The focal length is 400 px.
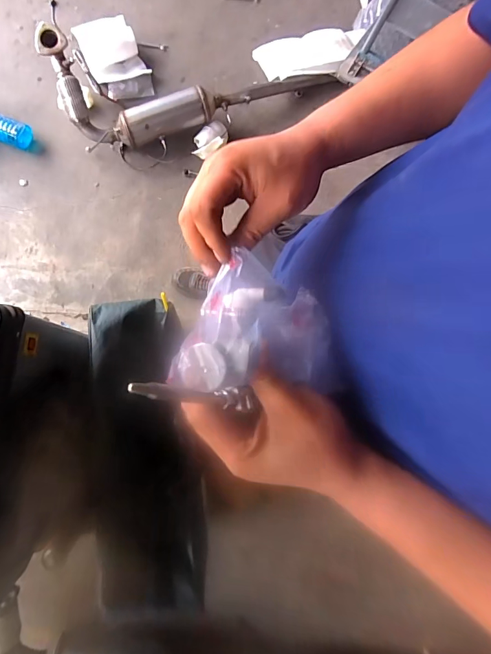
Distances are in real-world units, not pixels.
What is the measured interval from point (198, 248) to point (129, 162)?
4.078ft

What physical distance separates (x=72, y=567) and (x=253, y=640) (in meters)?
0.644

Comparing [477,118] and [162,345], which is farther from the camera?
[162,345]

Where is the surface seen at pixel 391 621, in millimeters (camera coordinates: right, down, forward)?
(433, 895, 1486)

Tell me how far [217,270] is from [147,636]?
4.303 ft

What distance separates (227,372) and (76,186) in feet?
4.526

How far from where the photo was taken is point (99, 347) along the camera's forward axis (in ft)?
2.950

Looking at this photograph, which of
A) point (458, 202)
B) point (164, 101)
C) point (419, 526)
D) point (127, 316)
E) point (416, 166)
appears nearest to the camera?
point (458, 202)

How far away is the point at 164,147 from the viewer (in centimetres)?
136.2

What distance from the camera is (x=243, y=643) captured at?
4.386 feet

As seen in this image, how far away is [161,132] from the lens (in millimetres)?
1340

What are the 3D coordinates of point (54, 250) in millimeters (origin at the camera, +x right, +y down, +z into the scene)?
(-705, -284, 1359)

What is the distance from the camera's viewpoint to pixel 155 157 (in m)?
1.384

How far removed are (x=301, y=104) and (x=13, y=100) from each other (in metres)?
1.190

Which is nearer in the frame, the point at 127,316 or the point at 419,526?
the point at 419,526

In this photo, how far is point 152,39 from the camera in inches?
56.87

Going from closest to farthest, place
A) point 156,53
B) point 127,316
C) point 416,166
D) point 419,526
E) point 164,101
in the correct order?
point 416,166
point 419,526
point 127,316
point 164,101
point 156,53

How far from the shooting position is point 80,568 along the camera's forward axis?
59.27 inches

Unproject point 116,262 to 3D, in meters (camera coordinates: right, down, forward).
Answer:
(-0.473, -0.239, 1.381)

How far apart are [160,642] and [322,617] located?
0.514 m

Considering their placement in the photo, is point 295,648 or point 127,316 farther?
point 295,648

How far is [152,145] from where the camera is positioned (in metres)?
1.361

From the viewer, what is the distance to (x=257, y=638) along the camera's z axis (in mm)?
1360
